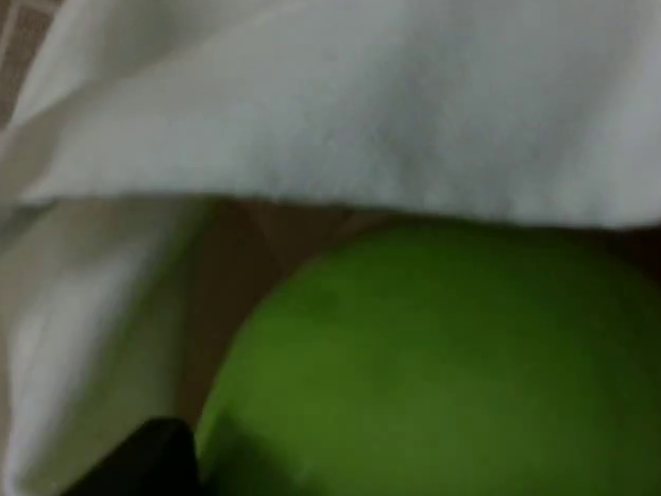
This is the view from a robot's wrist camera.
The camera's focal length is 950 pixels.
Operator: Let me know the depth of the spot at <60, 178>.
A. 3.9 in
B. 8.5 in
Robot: A
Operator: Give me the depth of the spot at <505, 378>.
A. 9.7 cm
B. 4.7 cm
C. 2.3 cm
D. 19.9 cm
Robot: A
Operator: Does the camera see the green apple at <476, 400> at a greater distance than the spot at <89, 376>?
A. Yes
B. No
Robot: B
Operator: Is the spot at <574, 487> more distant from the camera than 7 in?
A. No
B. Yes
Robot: A
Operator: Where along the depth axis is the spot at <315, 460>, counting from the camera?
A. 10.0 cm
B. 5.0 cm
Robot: A
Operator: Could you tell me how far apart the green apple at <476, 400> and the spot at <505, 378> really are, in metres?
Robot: 0.004 m.
